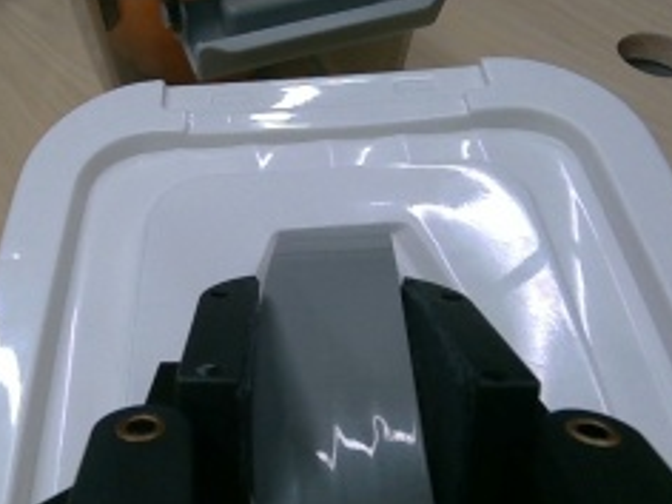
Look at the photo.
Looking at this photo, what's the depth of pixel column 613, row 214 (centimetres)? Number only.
15.5
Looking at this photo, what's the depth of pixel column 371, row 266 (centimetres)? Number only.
9.7
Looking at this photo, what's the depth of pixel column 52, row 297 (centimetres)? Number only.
12.3
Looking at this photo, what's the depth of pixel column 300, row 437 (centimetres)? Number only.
7.7
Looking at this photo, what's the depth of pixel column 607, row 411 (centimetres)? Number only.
11.7
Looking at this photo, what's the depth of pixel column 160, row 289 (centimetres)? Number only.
13.1
